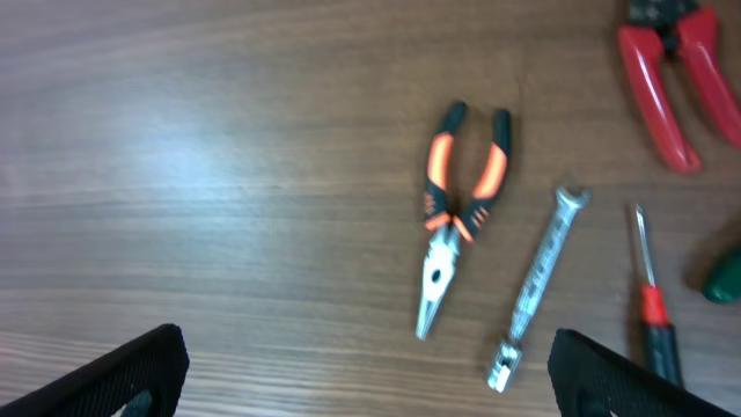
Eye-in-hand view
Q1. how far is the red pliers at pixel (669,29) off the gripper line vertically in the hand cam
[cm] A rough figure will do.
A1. up 8

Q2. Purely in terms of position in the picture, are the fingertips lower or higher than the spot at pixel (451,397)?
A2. higher

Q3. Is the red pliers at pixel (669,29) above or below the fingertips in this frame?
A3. above

